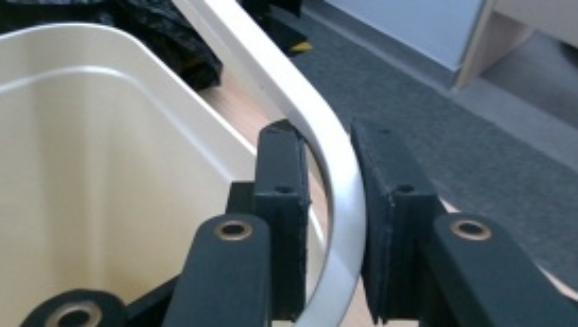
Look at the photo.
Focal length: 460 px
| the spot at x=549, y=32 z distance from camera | 4 feet |
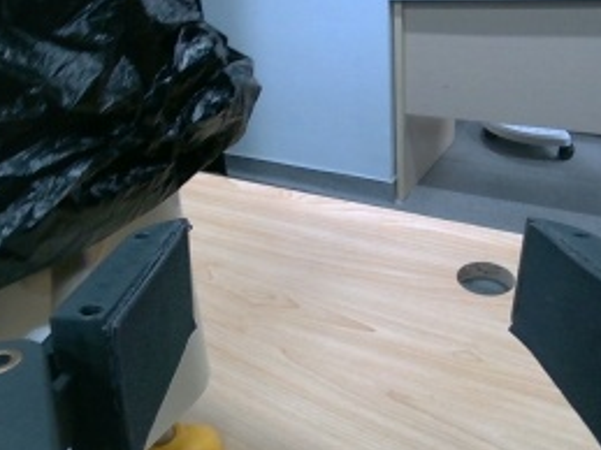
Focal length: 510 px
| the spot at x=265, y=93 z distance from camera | 6 feet |
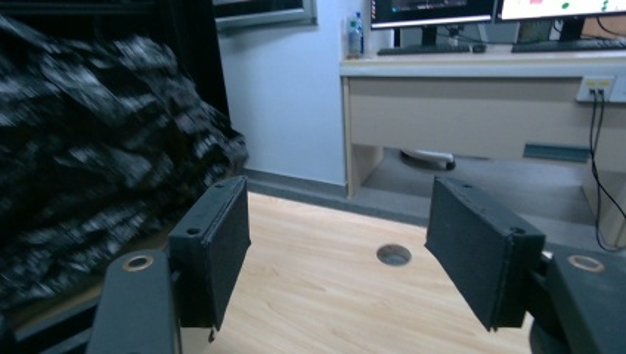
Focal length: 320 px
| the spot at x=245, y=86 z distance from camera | 6 feet |
